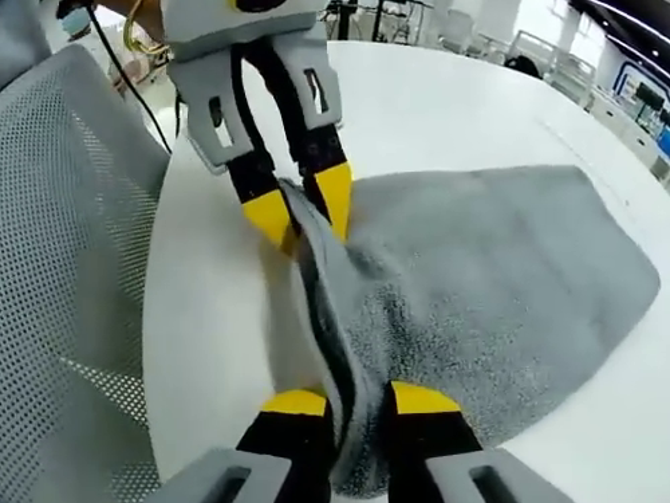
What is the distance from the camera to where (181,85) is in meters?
0.106

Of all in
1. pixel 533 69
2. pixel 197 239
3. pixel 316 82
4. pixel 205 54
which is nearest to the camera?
pixel 205 54

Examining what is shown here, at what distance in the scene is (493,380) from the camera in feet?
0.384

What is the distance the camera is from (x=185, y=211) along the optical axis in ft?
0.625

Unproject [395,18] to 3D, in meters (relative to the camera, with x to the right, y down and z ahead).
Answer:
(0.446, -1.863, 1.655)

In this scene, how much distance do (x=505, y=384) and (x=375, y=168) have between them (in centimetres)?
18.6

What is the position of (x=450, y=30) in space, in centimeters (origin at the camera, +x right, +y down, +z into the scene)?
(133.6, -269.2, 243.8)

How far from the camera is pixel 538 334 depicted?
13.1 cm

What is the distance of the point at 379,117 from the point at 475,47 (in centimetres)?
361.0

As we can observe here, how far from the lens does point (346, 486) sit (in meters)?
0.087

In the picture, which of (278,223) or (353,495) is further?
(278,223)

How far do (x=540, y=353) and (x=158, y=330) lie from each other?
21.8 centimetres

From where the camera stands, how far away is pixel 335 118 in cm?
14.4

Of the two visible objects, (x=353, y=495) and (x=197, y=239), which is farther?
(x=197, y=239)

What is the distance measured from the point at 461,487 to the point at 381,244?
138mm

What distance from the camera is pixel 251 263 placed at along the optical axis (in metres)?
0.165

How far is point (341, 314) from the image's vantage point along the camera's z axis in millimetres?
129

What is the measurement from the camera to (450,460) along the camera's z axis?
53 mm

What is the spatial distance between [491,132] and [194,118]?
34.3 centimetres

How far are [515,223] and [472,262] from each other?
0.064m

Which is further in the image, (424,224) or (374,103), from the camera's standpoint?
(374,103)

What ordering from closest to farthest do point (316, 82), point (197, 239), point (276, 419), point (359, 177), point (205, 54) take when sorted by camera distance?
point (276, 419)
point (205, 54)
point (316, 82)
point (197, 239)
point (359, 177)

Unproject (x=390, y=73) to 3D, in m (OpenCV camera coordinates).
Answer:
(0.092, -0.312, 0.419)
